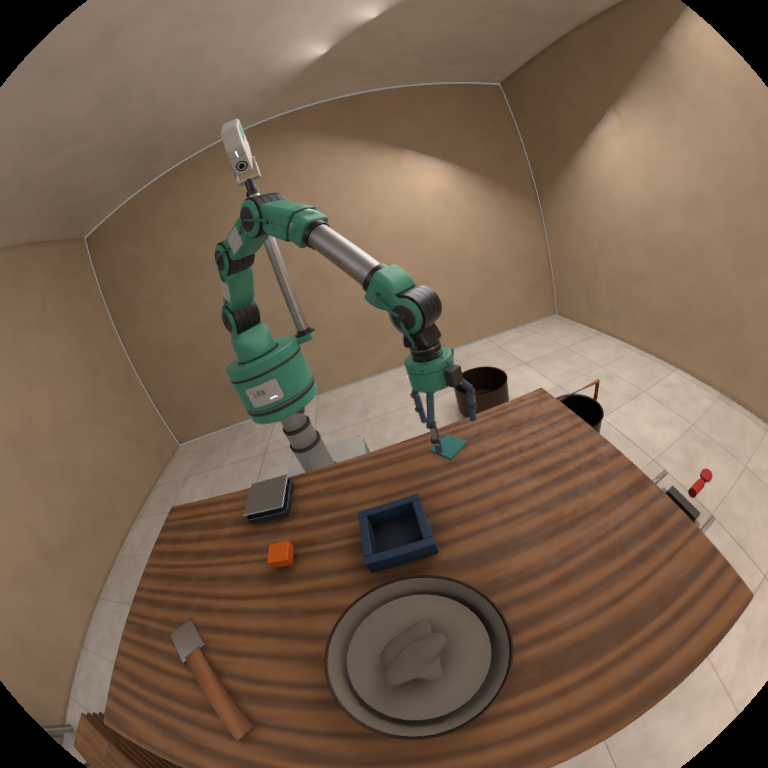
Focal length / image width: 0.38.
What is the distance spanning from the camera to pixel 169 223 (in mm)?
2125

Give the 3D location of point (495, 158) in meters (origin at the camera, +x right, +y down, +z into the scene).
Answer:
(1.206, -2.438, 2.342)

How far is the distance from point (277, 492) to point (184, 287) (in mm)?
2841

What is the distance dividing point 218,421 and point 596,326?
14.629 feet

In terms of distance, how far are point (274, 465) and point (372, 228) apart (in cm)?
233.4

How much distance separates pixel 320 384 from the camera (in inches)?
123.81

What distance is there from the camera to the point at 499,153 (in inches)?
91.20

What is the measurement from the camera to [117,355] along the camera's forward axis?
237.2 centimetres

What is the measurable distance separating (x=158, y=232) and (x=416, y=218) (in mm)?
2721

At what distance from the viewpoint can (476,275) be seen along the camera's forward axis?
2.890 meters

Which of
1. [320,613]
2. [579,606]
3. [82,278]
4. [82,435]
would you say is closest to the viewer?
[579,606]

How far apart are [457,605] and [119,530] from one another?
3105mm

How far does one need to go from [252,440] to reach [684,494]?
3415mm

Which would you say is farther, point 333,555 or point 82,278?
point 82,278

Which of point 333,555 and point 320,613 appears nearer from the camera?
point 320,613

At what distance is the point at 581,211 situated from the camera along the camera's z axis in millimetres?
2040

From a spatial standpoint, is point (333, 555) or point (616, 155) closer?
point (333, 555)

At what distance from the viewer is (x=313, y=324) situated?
9.390ft

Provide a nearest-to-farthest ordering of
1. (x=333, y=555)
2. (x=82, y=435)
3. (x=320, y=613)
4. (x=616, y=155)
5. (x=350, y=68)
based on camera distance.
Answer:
(x=320, y=613) → (x=333, y=555) → (x=616, y=155) → (x=350, y=68) → (x=82, y=435)

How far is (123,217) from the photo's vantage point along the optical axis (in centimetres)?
192.9

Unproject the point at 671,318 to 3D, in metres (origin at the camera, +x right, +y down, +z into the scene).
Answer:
(2.325, -0.530, 1.504)

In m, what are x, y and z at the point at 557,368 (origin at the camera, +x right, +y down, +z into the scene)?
(1.492, -0.133, 2.211)

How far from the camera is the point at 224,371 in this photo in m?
2.900
